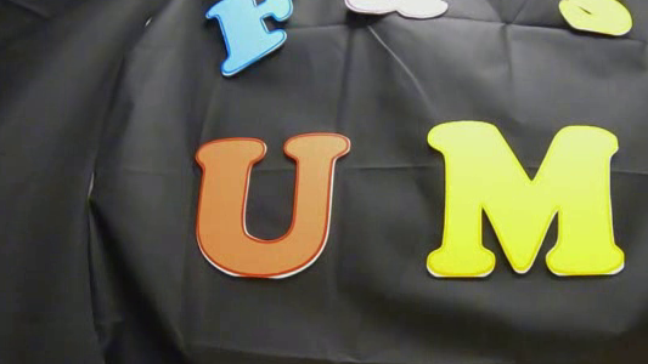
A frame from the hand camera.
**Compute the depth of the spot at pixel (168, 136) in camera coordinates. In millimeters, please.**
796 millimeters

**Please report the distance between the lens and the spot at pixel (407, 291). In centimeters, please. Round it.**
56 centimeters

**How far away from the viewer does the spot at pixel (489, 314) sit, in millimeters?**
511 millimeters

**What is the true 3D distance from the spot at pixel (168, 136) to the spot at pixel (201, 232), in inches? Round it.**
10 inches

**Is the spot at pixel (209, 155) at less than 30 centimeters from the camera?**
no

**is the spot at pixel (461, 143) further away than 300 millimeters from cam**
yes

